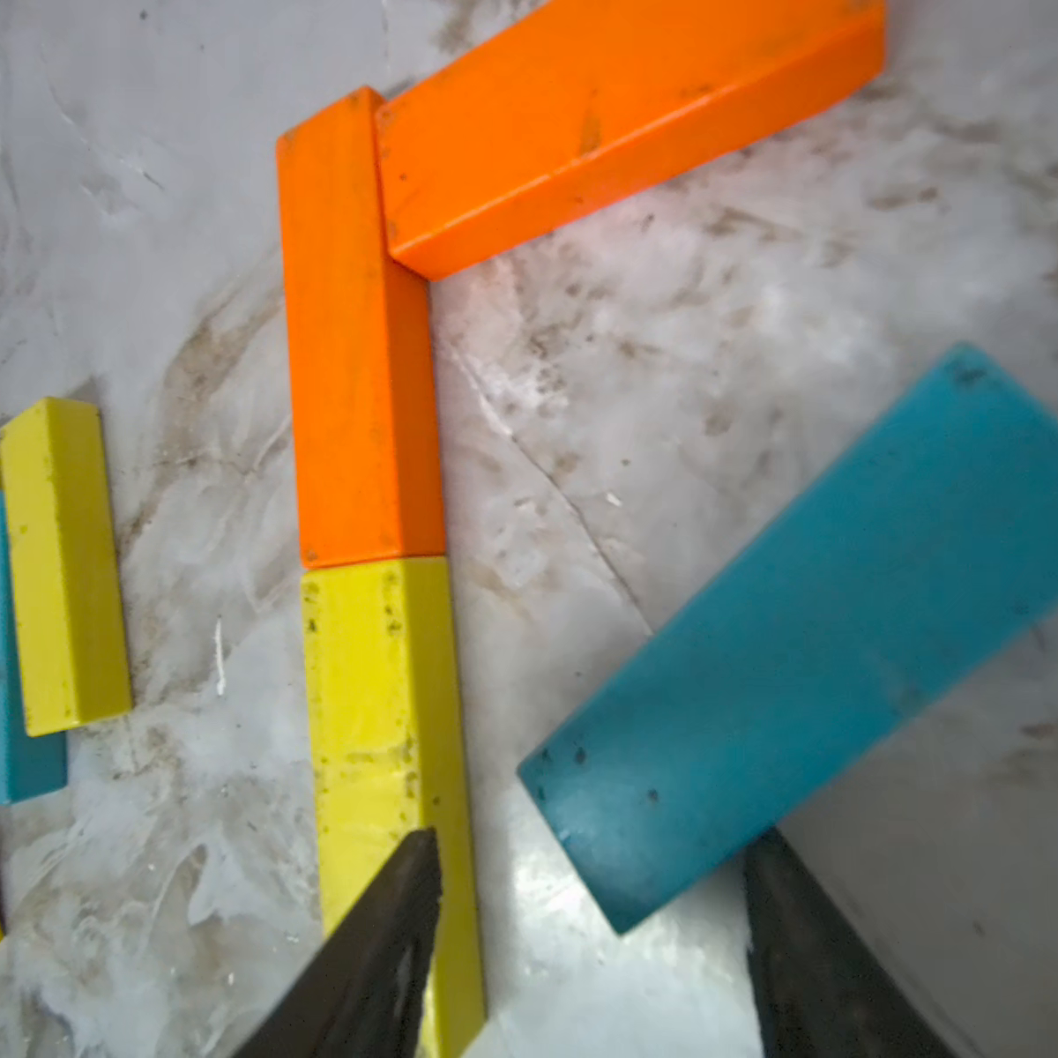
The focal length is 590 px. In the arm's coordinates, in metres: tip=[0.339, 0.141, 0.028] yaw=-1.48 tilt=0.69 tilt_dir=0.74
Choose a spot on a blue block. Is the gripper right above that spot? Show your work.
Blue block: pixel (841, 632)
Going straight down, the gripper lands at: (597, 863)
Gap right in the picture ≈ 0.037 m
Gap up in the picture ≈ 0.037 m
Picture right, in the arm's axes = (cos(yaw), sin(yaw)) = (cos(-1.48), sin(-1.48)) = (0.091, -0.996)
Picture up, in the arm's axes = (-sin(yaw), cos(yaw)) = (0.996, 0.091)
Move = gap right · picture right + gap up · picture up = 0.037 · (0.091, -0.996) + 0.037 · (0.996, 0.091) = (0.040, -0.033) m
New position = tip + move = (0.339, 0.141) + (0.040, -0.033) = (0.379, 0.108) m
Length of the move = √(0.040² + (-0.033)²) = 0.052 m
Lined up (within 0.02 m)? 0.052 ≥ 0.02, so no
